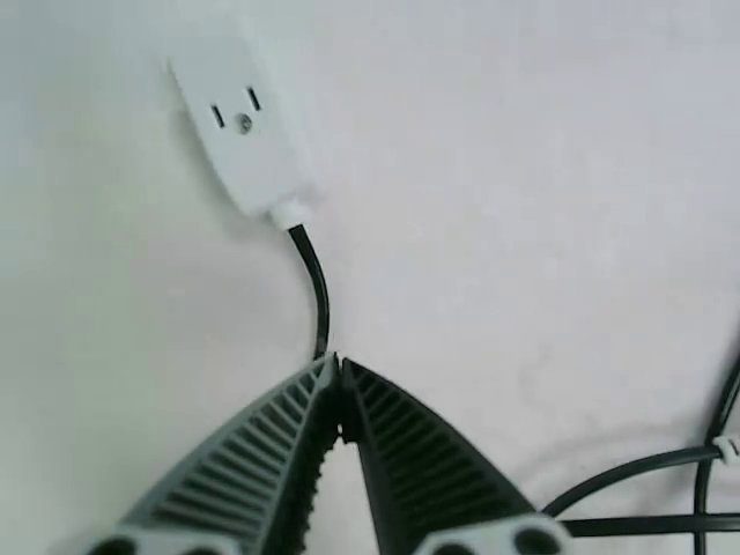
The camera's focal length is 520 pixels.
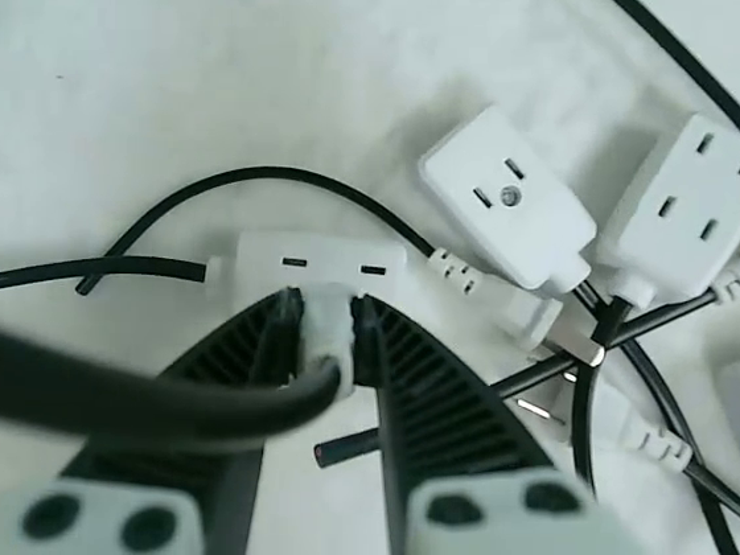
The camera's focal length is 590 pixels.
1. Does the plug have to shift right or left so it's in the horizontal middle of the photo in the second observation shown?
Left.
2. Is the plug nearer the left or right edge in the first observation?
Left.
